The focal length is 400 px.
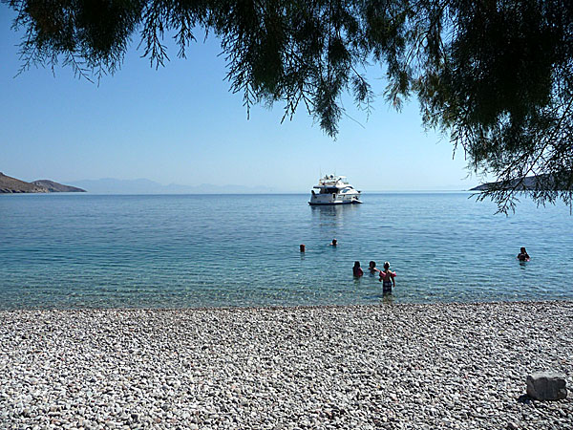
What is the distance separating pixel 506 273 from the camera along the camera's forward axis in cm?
1750

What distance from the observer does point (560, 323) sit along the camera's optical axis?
9.12m

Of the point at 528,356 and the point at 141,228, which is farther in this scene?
the point at 141,228

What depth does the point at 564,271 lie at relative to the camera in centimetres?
1753

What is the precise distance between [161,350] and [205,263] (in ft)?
43.5

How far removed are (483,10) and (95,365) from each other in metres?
7.42

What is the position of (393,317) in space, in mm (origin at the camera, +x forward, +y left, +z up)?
(9727, -2607, -2491)

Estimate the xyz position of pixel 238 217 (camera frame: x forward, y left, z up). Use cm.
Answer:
(6041, 727, -36)

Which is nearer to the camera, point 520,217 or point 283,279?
point 283,279

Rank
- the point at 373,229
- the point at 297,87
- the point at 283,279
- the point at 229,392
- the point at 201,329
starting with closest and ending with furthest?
the point at 297,87
the point at 229,392
the point at 201,329
the point at 283,279
the point at 373,229

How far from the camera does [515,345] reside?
25.1 feet

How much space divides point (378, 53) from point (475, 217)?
5766 centimetres

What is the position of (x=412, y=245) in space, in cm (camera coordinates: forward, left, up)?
(2758, -864, -207)

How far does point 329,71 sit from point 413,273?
15033 millimetres

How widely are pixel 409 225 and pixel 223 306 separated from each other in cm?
3569

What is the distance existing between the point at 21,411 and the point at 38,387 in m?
0.80

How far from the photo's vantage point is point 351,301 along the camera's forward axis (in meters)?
12.8

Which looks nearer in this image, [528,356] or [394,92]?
[394,92]

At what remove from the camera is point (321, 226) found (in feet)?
141

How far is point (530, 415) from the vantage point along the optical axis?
4.98 m

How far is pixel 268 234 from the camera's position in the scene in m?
35.3

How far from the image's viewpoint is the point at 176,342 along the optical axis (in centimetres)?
813

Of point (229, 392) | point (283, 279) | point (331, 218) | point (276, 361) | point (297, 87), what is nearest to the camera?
point (297, 87)
